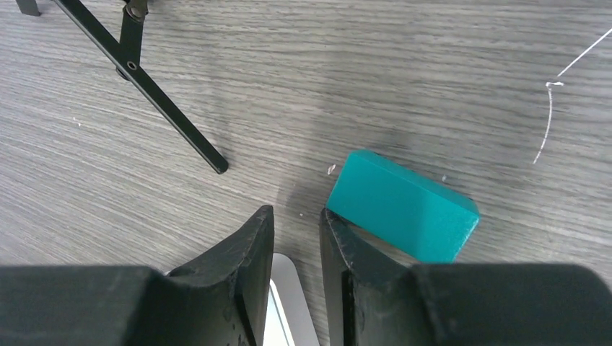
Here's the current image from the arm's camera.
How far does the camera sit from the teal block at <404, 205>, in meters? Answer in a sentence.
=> Looking through the camera, the teal block at <404, 205> is about 0.110 meters away.
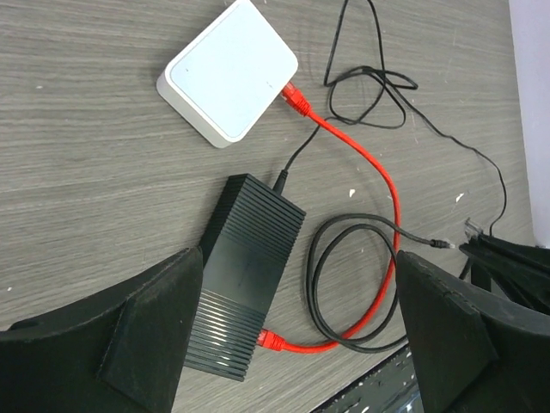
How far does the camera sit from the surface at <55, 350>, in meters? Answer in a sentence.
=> Looking through the camera, the surface at <55, 350> is about 0.063 meters away.
